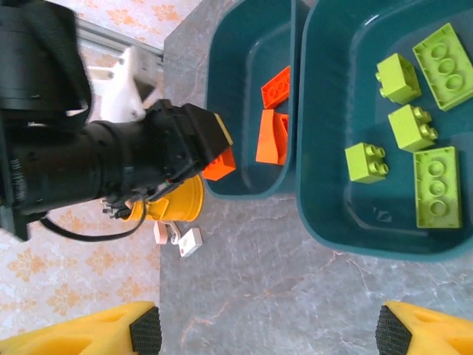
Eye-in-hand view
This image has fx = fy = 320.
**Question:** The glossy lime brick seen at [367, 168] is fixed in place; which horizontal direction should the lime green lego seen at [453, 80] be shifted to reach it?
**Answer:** Left.

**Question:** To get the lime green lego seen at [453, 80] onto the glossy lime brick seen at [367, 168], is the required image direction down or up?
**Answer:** Down.

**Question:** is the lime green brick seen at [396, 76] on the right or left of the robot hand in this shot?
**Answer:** Right.

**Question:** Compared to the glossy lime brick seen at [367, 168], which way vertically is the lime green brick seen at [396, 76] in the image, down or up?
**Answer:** Up.

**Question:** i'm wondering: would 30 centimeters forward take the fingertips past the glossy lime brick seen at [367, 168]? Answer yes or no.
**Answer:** Yes.

